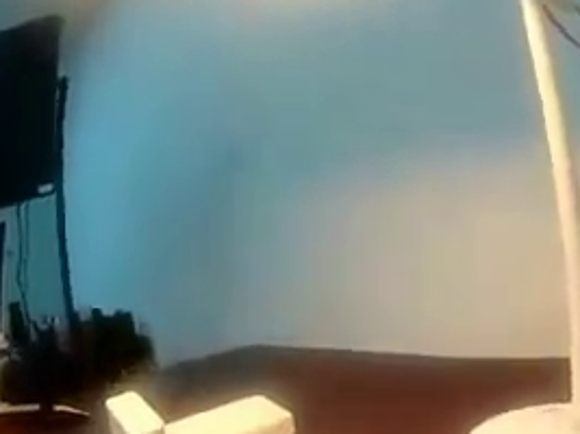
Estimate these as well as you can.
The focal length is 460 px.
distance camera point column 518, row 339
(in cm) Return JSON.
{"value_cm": 57.3}

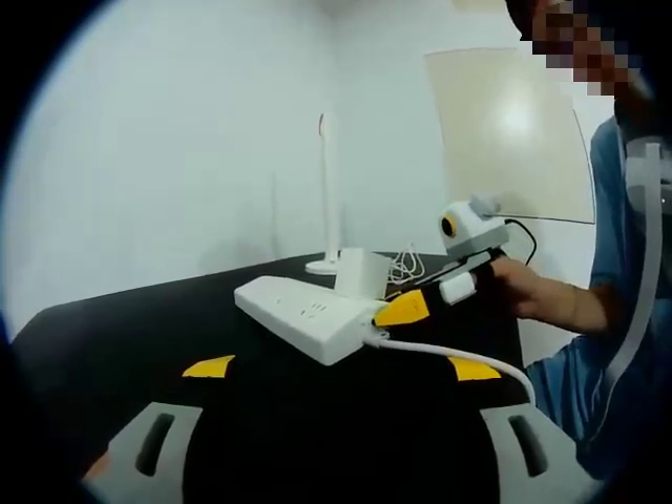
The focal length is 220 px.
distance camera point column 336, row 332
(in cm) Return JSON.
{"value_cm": 16.4}

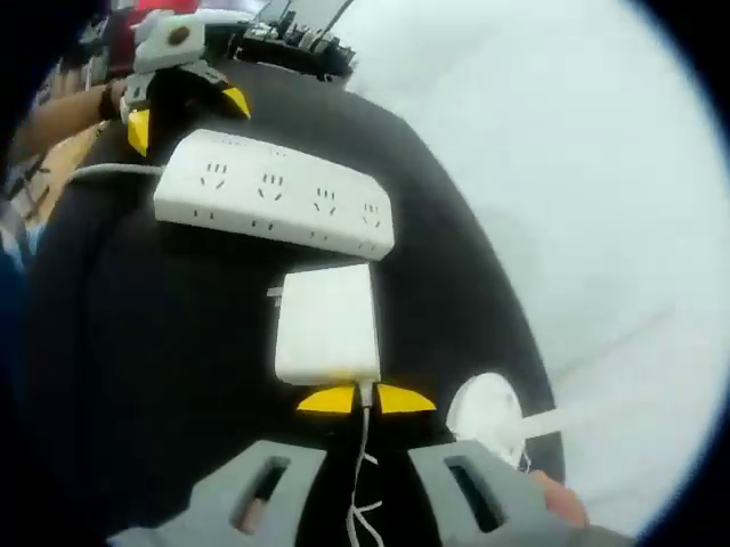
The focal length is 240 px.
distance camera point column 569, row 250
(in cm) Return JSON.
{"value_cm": 33.5}

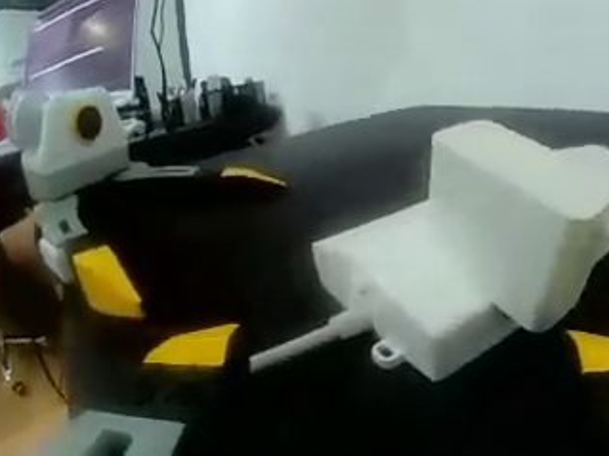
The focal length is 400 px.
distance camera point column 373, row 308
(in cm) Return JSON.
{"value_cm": 15.4}

